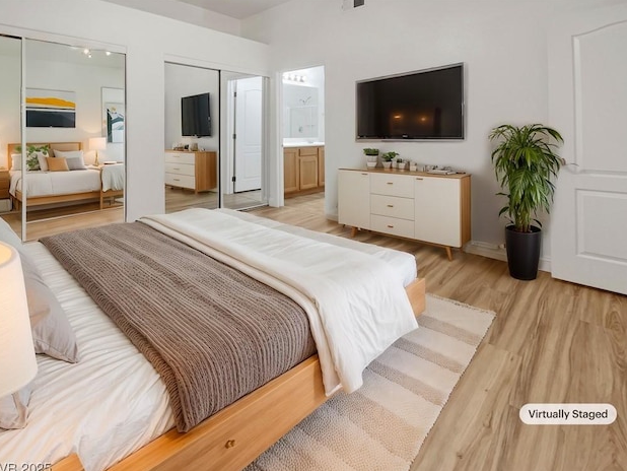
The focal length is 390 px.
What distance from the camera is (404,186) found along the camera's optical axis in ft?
12.9

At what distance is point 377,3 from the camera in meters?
4.28

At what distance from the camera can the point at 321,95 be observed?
8.26m

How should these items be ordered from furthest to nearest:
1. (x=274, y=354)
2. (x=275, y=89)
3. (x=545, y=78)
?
(x=275, y=89)
(x=545, y=78)
(x=274, y=354)

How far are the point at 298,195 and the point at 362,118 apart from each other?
278 centimetres

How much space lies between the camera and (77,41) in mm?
3852

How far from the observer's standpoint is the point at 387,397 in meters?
1.73

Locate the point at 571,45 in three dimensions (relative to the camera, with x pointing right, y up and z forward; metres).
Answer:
(1.87, 1.38, 2.81)

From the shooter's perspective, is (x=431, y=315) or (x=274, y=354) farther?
(x=431, y=315)

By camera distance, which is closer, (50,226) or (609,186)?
(609,186)

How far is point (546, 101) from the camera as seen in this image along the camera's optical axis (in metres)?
3.22

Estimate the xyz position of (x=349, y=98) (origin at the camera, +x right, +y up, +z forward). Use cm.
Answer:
(44, 168, 476)

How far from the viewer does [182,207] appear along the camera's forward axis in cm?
509

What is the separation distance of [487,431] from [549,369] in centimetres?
64

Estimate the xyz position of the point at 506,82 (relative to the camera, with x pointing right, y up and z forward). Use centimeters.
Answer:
(172, 136, 344)

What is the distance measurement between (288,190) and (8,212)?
13.5 feet

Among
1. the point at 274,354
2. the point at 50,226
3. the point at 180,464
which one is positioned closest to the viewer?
the point at 180,464

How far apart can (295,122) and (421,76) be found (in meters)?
4.48

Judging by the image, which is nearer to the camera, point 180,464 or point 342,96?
point 180,464

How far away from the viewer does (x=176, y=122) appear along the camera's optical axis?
16.1 feet

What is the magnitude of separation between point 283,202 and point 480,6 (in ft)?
12.1

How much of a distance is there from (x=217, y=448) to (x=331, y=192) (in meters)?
4.31

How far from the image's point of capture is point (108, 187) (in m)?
4.32
